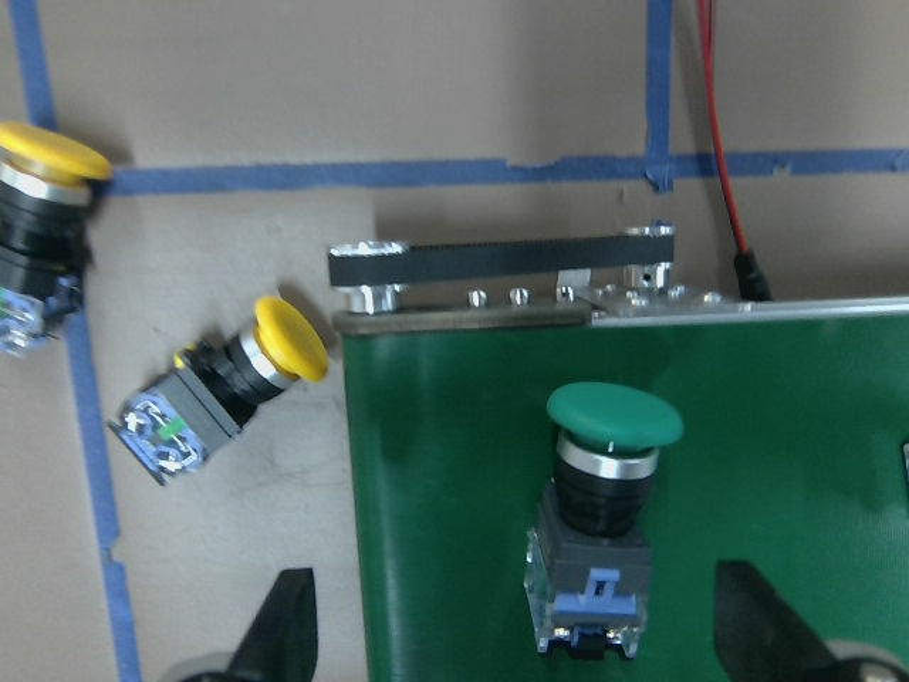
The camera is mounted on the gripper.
The actual length of the green button at [601, 412] is close to 39 millimetres.
The z-distance from the camera to the green button at [601, 412] is 194 millimetres.
